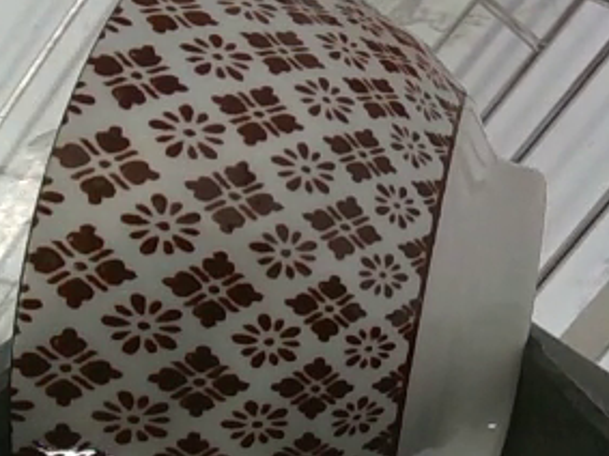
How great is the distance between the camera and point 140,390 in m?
0.098

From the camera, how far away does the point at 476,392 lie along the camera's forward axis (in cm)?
11.8

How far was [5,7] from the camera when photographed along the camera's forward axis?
24.4 centimetres

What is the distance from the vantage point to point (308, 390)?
102 millimetres

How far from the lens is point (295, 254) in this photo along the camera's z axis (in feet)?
0.328

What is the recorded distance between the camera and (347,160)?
0.107m

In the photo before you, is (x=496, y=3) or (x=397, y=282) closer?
(x=397, y=282)

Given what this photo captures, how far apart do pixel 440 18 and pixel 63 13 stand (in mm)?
119

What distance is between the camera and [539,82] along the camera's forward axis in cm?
29.0

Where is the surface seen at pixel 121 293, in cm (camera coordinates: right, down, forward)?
(-2.1, 0.7, 9.5)

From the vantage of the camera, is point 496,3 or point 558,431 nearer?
point 558,431

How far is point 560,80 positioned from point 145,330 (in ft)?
0.756

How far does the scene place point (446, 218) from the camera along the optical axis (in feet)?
0.369

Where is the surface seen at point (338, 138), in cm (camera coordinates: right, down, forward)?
(0.4, -1.1, 10.7)

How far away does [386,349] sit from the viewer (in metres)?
0.106

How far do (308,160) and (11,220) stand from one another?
0.629 feet

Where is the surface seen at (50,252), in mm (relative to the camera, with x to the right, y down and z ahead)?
(-28, 3, 94)

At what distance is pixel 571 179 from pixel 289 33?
0.713 ft

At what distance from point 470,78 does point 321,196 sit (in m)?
0.195
